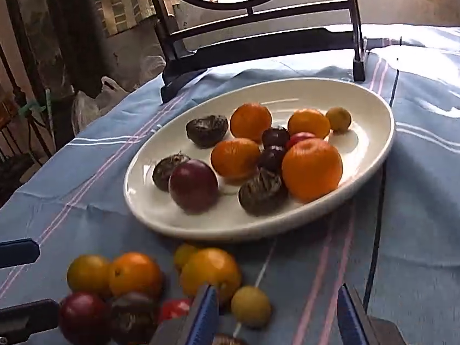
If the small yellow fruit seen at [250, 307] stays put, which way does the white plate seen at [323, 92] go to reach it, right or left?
left
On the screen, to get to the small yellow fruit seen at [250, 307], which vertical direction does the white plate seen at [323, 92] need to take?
down
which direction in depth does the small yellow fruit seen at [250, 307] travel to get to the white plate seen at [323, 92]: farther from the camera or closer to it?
farther
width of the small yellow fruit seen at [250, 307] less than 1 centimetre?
No.
